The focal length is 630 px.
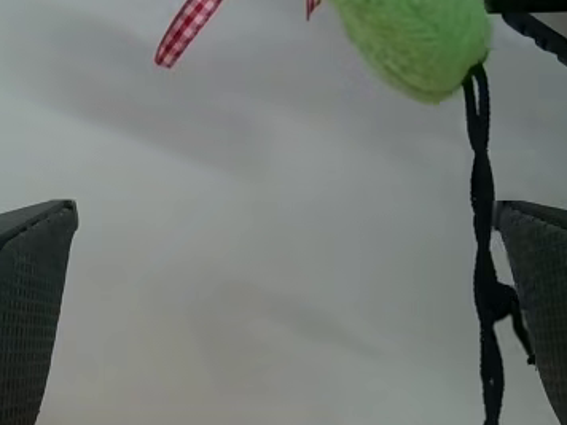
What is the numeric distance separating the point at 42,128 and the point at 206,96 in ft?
0.20

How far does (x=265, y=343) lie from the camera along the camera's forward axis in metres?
0.17

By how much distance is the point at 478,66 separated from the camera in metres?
0.14

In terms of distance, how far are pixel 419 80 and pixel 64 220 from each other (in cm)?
8.0

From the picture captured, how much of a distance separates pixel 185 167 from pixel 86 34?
0.202 feet

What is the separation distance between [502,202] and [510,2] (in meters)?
0.07

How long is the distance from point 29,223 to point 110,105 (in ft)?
0.39

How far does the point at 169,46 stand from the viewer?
19.2 centimetres

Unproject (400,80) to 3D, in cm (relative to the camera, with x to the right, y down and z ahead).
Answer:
(2.5, -2.9, 13.7)

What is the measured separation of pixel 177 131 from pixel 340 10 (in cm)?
8.5

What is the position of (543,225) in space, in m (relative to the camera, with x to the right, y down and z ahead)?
(0.037, 0.002, 0.093)

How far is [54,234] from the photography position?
0.09 metres

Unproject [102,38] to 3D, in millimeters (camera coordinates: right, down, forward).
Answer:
(-63, -60, 210)

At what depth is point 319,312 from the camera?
0.18m

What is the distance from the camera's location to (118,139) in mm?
188

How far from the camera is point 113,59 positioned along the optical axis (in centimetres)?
20.7

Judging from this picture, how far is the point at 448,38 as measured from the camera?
13.0cm

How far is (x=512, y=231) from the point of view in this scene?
103 millimetres
